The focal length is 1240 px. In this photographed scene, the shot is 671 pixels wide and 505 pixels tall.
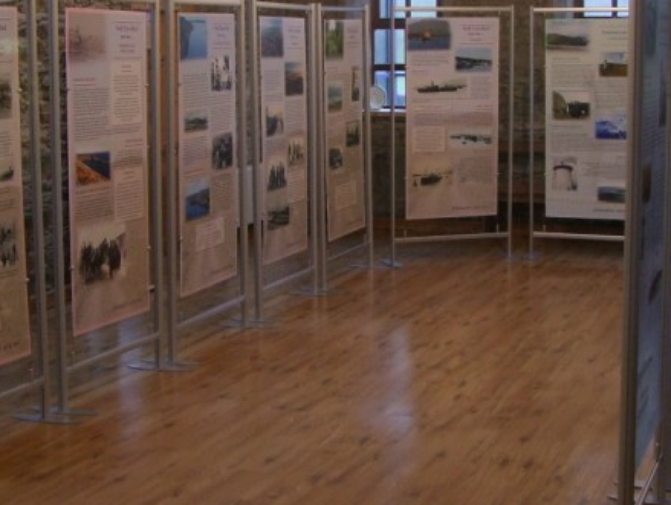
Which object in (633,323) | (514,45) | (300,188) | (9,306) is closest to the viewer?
(633,323)

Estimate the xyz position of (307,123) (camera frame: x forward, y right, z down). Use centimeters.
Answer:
(773, -17, -81)

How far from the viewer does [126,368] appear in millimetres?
6319

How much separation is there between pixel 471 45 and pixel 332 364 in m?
3.42

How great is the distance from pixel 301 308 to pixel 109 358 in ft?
4.93

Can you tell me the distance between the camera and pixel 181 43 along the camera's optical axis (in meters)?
6.08

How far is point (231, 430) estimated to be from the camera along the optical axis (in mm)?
5297

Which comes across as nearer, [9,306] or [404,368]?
[9,306]

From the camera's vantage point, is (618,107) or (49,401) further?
(618,107)

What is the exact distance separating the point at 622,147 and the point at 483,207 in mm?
1096

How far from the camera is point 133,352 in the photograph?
6604mm

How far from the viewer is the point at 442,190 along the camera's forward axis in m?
9.05

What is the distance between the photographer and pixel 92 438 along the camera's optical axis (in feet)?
17.1

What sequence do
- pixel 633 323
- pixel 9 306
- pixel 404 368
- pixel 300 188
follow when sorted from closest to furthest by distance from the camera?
pixel 633 323, pixel 9 306, pixel 404 368, pixel 300 188

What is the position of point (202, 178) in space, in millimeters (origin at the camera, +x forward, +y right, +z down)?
(6353, -678, -381)

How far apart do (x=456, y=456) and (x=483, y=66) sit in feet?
14.8

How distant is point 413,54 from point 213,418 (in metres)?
4.11

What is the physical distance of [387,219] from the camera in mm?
11140

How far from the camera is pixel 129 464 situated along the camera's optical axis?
16.1 ft

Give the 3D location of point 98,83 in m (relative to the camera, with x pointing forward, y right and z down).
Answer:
(5.38, -1.03, -0.74)

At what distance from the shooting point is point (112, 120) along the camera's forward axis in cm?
550

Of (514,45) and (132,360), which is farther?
(514,45)

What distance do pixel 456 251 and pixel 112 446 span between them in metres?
4.97
